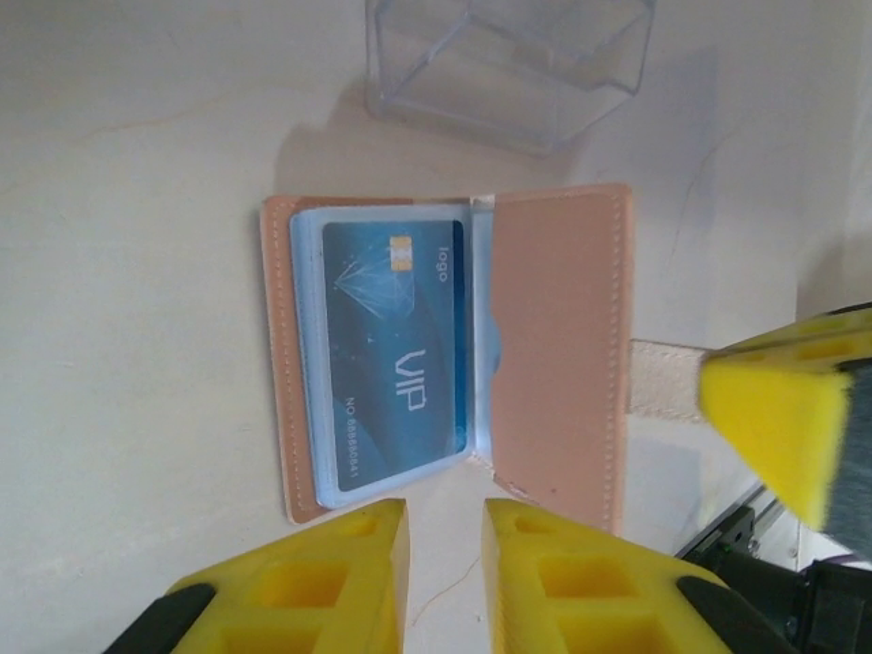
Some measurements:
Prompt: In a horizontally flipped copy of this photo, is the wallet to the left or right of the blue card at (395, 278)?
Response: Left.

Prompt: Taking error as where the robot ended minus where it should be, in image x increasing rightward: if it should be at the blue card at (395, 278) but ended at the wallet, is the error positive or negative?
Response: Positive.

